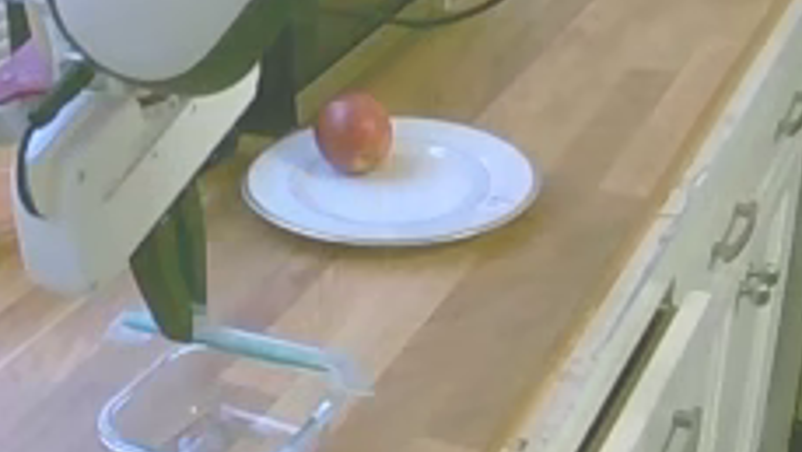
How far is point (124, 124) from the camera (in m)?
0.650
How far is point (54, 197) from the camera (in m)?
0.622
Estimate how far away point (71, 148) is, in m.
0.619
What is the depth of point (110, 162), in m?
0.649
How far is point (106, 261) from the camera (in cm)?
65.5
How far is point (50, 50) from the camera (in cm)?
64.7
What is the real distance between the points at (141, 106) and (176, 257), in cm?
10.6
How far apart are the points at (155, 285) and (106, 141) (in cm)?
13.5
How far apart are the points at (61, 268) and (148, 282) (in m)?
0.116
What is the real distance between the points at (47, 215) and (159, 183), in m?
0.080
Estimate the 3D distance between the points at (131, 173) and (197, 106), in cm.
7.0
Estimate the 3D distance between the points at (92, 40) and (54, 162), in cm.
12.0
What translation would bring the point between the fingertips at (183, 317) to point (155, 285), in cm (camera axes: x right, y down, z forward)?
-1.5, -1.9, -2.7
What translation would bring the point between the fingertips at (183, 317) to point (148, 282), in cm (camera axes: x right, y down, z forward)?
-1.9, -2.1, -2.7
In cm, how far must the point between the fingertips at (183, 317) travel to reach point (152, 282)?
3.9
